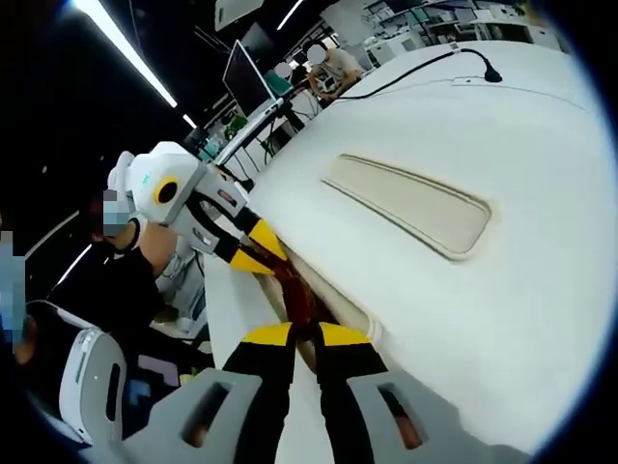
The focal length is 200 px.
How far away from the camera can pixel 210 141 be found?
133.18 inches

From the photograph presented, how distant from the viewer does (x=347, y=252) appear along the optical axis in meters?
0.178

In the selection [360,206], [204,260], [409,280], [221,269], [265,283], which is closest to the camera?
[409,280]

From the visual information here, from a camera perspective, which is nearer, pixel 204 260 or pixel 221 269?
pixel 221 269

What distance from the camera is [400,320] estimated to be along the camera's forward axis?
112mm

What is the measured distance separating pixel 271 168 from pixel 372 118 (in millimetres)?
283

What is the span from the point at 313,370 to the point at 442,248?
0.128 metres

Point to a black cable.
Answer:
(425, 63)

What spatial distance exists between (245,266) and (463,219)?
0.657 ft

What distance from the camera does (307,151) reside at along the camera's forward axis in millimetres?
411

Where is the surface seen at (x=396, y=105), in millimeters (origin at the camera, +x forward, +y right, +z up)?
(293, 164, 230)

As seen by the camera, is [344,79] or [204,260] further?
[344,79]

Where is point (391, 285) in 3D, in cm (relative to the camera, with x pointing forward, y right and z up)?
(13.2, 6.0, -3.8)

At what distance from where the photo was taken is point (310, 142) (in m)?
0.436

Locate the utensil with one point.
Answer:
(296, 295)

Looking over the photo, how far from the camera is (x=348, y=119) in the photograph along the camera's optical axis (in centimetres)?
38.9

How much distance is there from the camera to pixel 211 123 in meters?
4.050

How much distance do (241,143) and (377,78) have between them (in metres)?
0.479

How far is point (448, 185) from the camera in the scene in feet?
0.460
